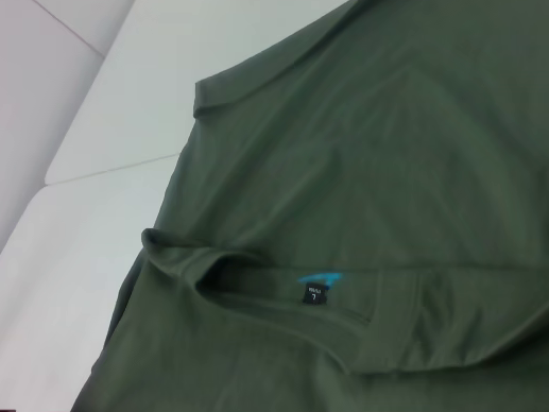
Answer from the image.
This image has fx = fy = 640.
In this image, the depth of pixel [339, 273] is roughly 41.4 cm.
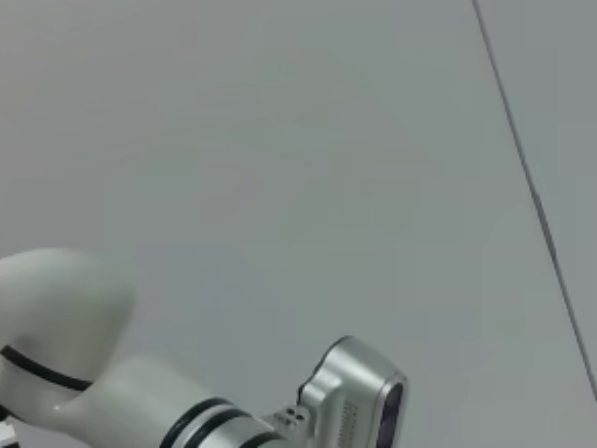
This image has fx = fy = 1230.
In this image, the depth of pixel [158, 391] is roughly 56.6 cm.
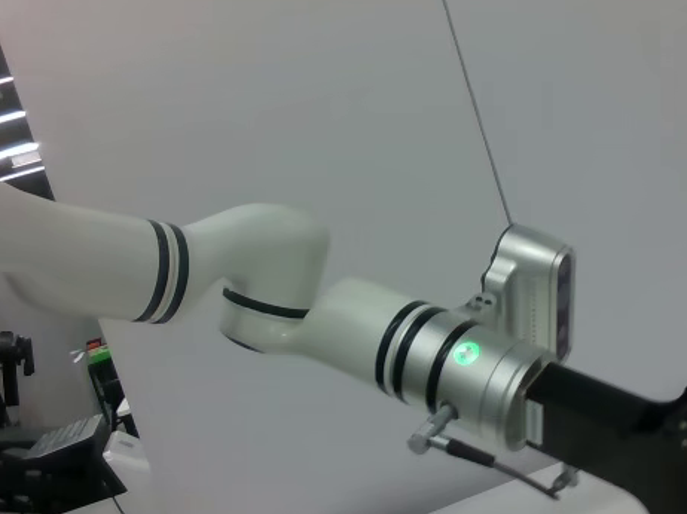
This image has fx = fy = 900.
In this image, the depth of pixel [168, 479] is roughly 81.6 cm.
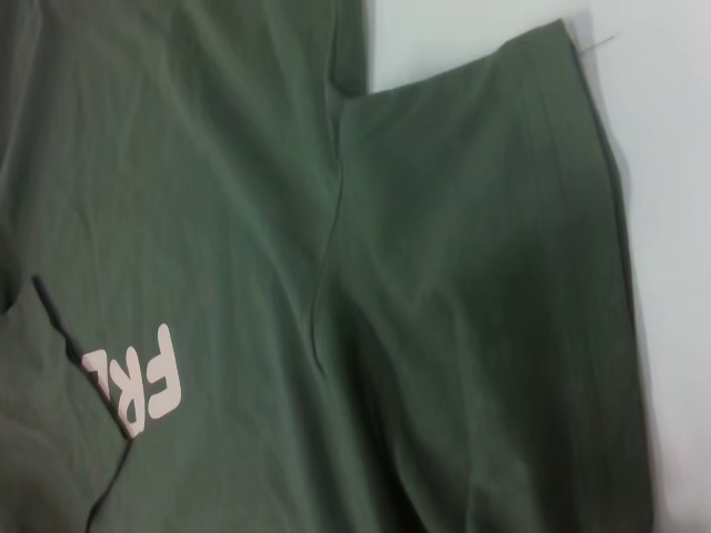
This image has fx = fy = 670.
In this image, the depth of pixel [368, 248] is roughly 25.6 cm.
